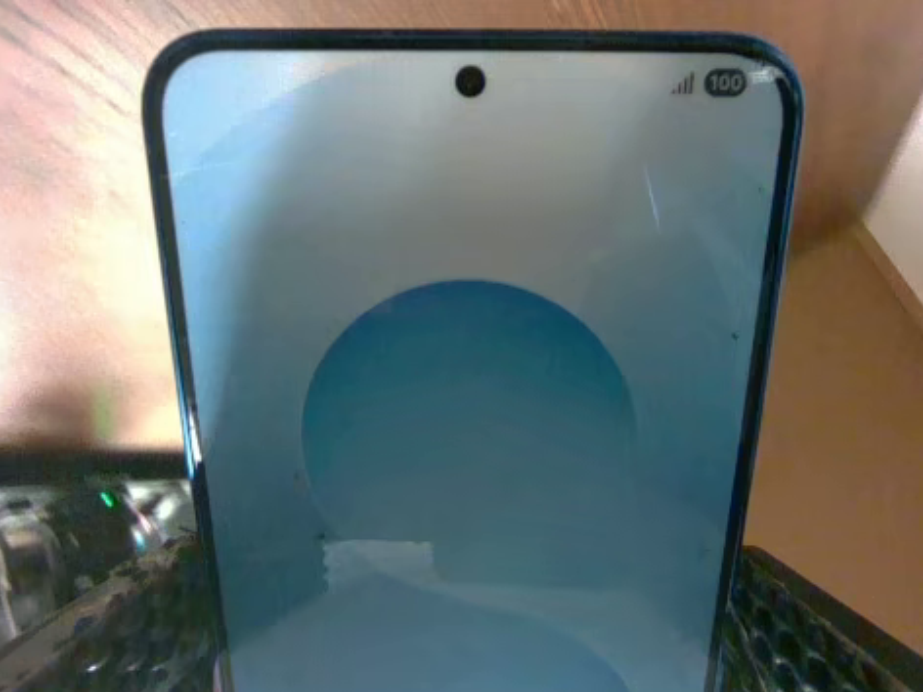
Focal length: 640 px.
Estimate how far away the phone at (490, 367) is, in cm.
8.4
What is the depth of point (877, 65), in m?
0.458
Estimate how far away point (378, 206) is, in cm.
7.9
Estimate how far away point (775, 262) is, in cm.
7.9
